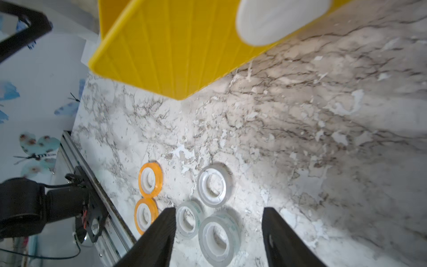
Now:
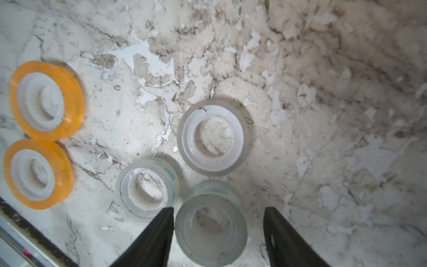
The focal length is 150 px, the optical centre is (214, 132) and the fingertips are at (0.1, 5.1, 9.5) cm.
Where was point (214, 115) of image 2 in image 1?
[211, 173]
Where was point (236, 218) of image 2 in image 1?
[228, 233]
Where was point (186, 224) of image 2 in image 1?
[204, 237]
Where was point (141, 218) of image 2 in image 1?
[185, 237]
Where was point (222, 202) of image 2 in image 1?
[219, 221]
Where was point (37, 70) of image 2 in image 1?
[147, 166]
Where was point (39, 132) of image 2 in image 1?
[146, 194]
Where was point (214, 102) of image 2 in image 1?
[211, 166]
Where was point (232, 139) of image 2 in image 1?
[222, 184]
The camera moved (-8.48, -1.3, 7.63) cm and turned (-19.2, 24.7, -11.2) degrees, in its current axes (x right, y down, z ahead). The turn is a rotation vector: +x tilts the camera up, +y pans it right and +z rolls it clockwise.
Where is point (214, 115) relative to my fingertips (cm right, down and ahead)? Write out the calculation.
In image 1: (211, 173)
Lens distortion: small
With the camera's turn undone = (211, 173) rotated by (19.2, -24.7, 11.2) degrees = (139, 115)
Parallax in x = 139 − 214 = -75 px
Pixels from centre = 139 − 214 = -75 px
Depth = (focal length × move right − pixels from centre × move ahead) ÷ parallax = (150 × (-8.48) − (-75) × 7.63) ÷ (-75) = (-1272 − (-572.25)) ÷ (-75) = -699.75 ÷ (-75) = 9.3 cm
Right of the camera = (x − centre x) × depth ÷ focal length = (214 − 214) × 9.3 ÷ 150 = 0.0 cm
Down from the camera = (y − centre y) × depth ÷ focal length = (115 − 132) × 9.3 ÷ 150 = -1.1 cm
From the fingertips = (right, down, depth) − fingertips = (0.0, -1.1, 9.3) − (0.1, 5.1, 9.5) = (-0.1, -6.2, -0.2) cm
Would closing now pinch that exact spot? no
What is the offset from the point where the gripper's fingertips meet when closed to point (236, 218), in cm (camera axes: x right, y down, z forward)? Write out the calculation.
In image 1: (228, 233)
Lens distortion: small
With the camera's turn undone = (228, 233) rotated by (19.2, -24.7, 11.2) degrees = (150, 170)
Parallax in x = 150 − 236 = -86 px
Pixels from centre = 150 − 214 = -64 px
Depth = (focal length × move right − pixels from centre × move ahead) ÷ parallax = (150 × (-8.48) − (-64) × 7.63) ÷ (-86) = (-1272 − (-488.32)) ÷ (-86) = -783.68 ÷ (-86) = 9.1 cm
Right of the camera ≈ 1.4 cm
Down from the camera ≈ 4.9 cm
From the fingertips = (right, down, depth) − fingertips = (1.4, 4.9, 9.1) − (0.1, 5.1, 9.5) = (1.3, -0.2, -0.4) cm
Would closing now pinch that exact spot? yes
